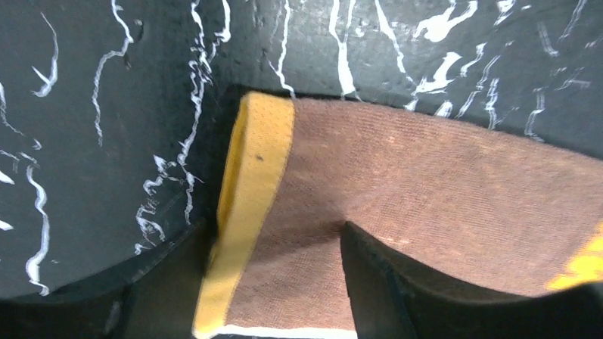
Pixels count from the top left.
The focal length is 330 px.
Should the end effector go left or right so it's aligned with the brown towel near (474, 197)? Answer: Hmm, right.
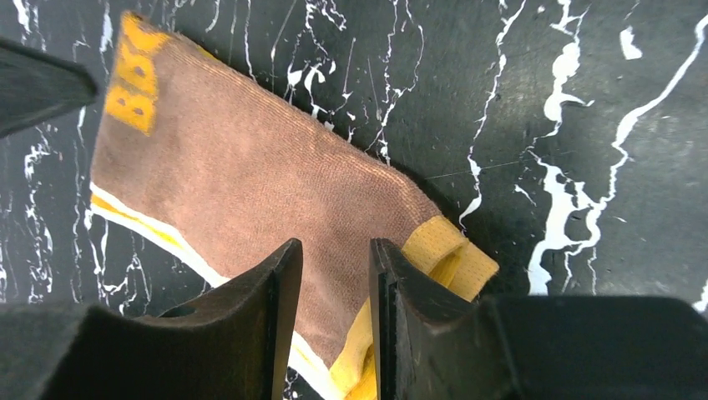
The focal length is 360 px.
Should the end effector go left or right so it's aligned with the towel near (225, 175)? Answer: Hmm, left.
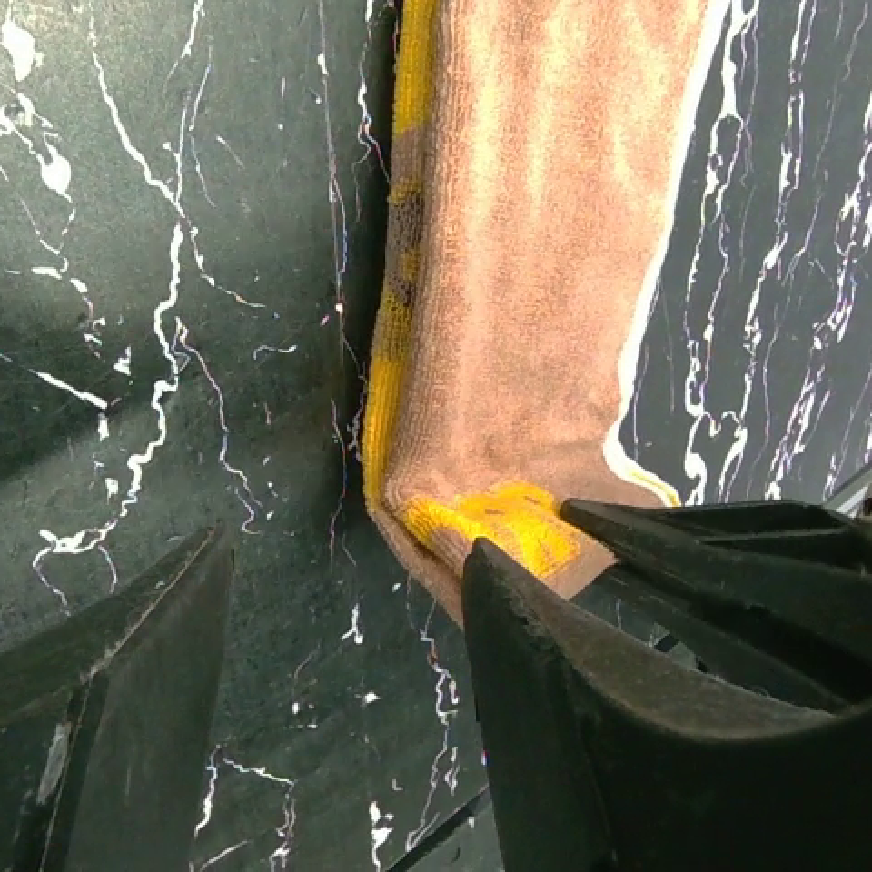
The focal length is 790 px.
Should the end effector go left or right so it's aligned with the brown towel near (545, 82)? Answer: Hmm, right.
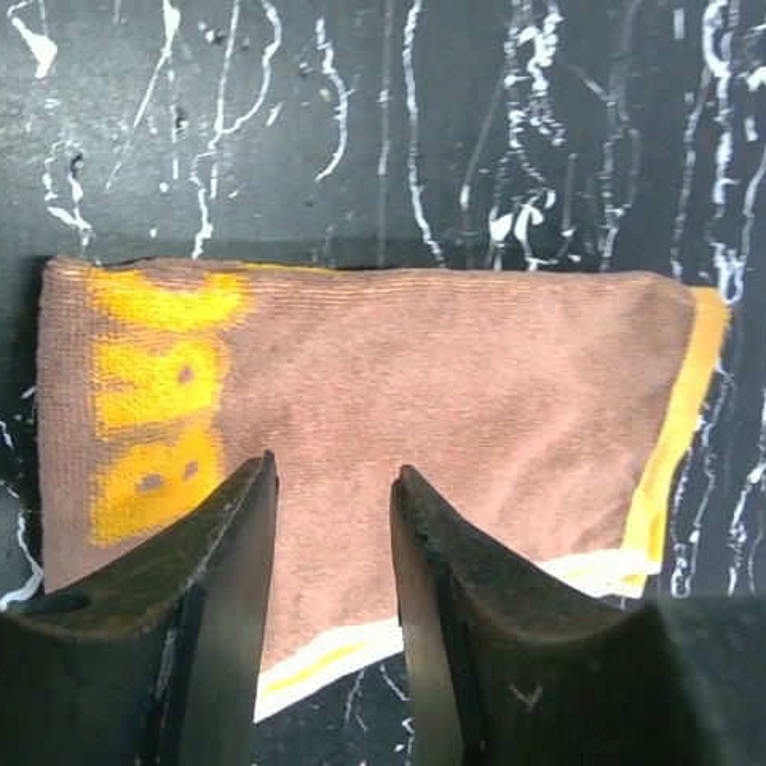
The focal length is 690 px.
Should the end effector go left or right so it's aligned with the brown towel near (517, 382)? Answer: Hmm, right.
